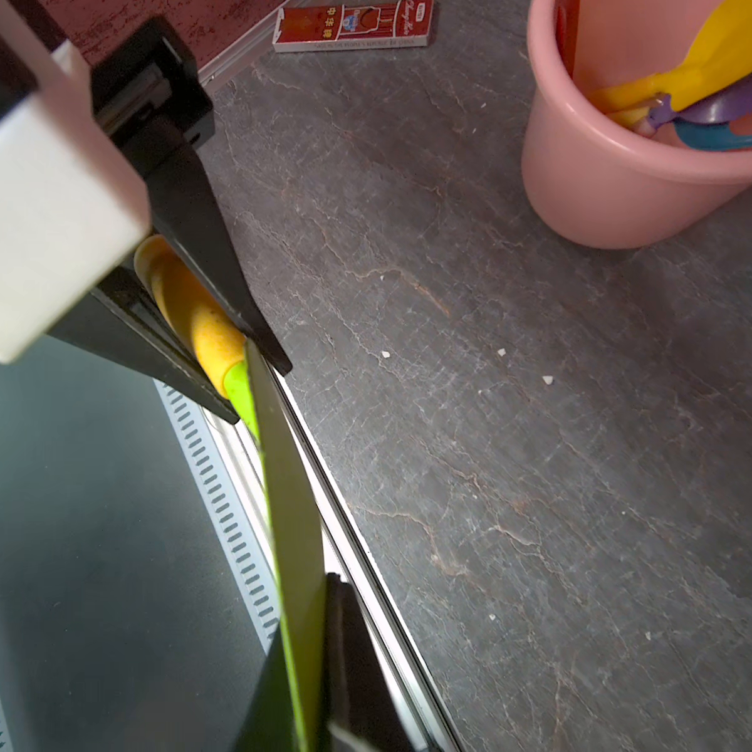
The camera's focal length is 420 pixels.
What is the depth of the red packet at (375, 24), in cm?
51.4
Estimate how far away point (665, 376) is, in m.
0.387
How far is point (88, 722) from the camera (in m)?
0.474
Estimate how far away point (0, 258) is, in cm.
5.7
